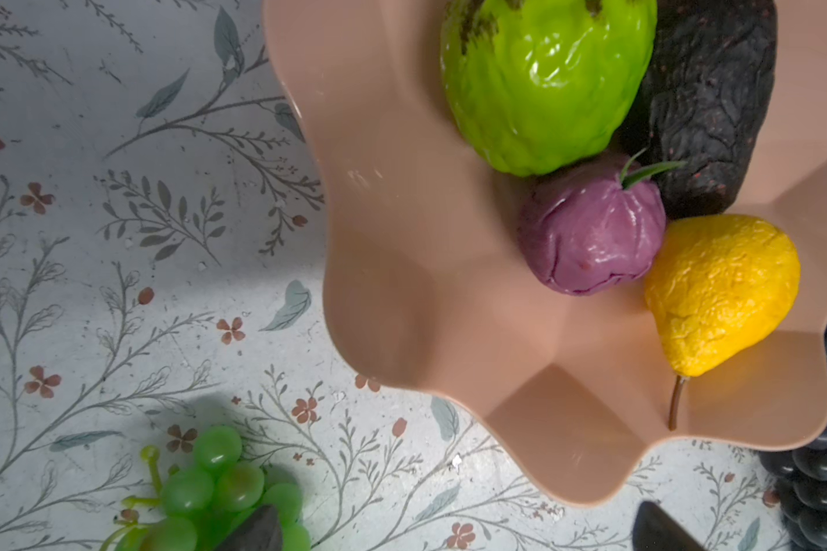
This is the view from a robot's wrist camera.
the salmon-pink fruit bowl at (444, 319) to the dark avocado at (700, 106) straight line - 12.2 cm
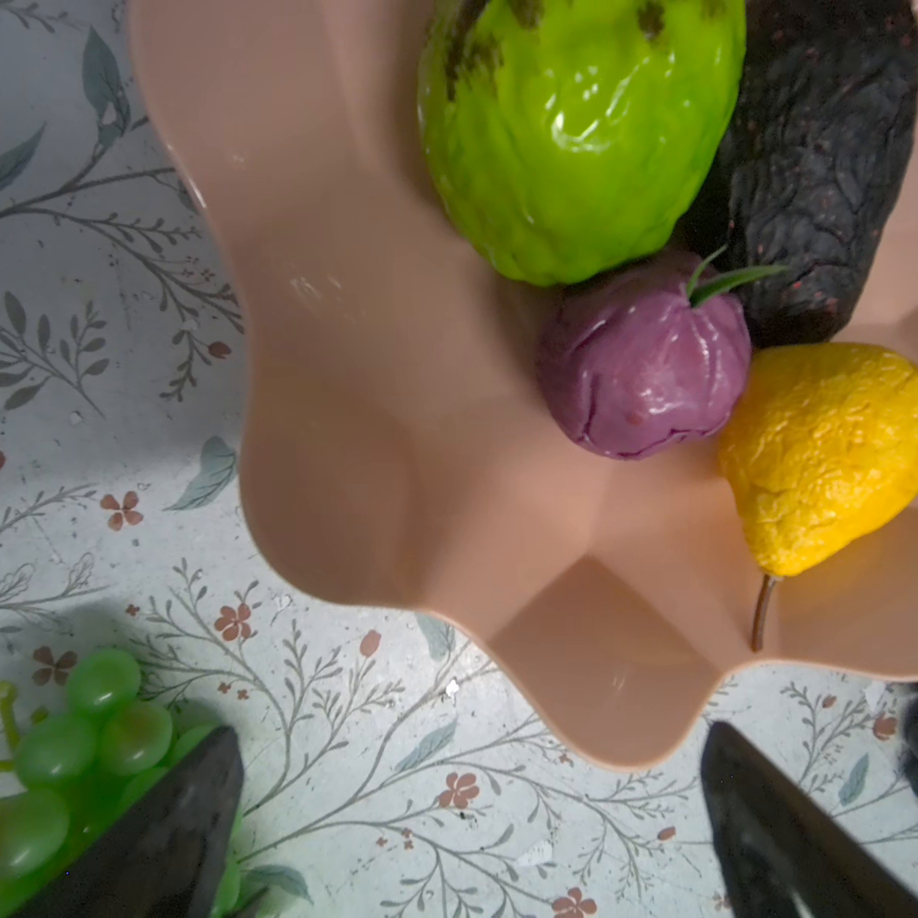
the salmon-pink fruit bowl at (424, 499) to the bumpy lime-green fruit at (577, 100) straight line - 9.3 cm
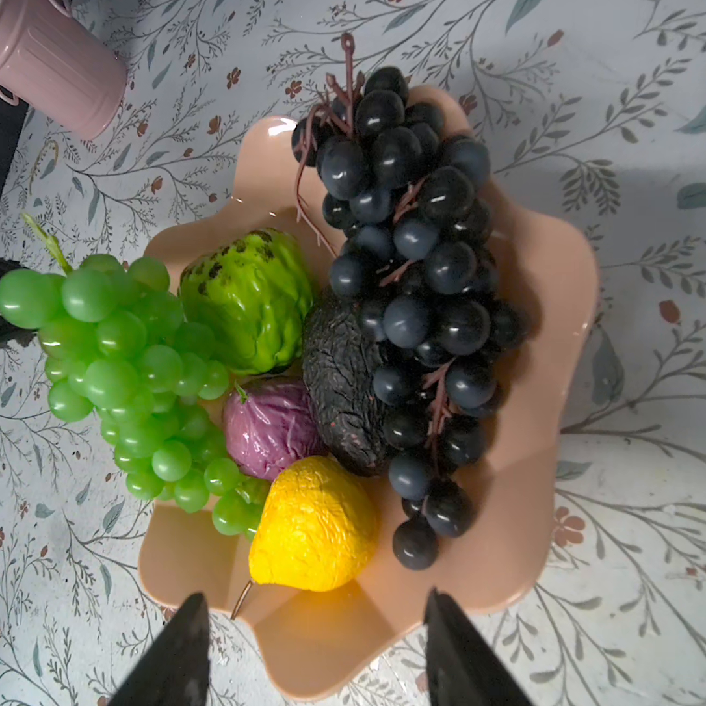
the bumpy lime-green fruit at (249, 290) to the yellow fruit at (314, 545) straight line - 11.1 cm
